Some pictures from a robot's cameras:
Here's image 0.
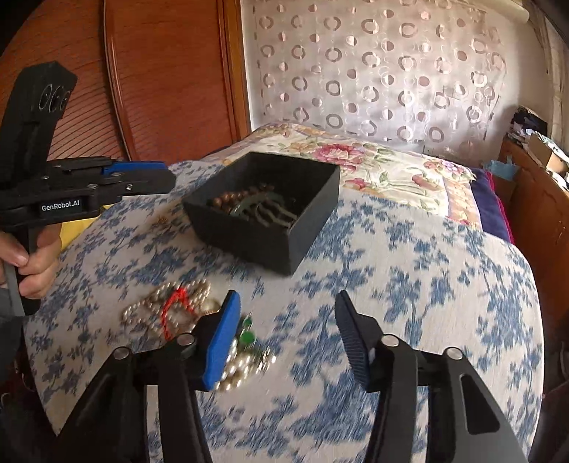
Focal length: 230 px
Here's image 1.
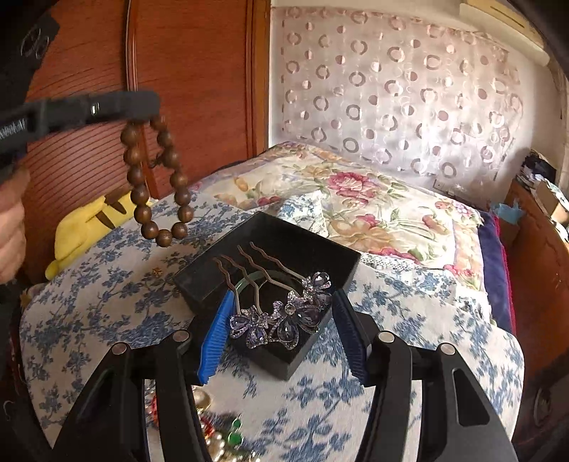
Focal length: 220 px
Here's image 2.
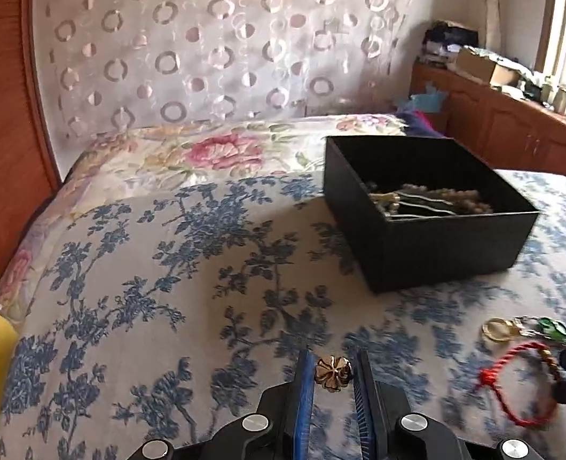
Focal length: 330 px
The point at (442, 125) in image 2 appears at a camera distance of 69 inches.
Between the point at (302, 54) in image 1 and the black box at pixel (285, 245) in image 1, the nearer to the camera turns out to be the black box at pixel (285, 245) in image 1.
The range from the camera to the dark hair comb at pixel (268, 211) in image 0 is 10 inches.
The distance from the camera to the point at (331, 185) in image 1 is 41 inches.
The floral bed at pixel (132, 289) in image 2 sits 8 inches from the camera.
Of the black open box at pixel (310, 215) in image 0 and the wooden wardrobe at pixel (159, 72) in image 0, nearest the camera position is the black open box.
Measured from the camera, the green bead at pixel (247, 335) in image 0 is 6 inches away.
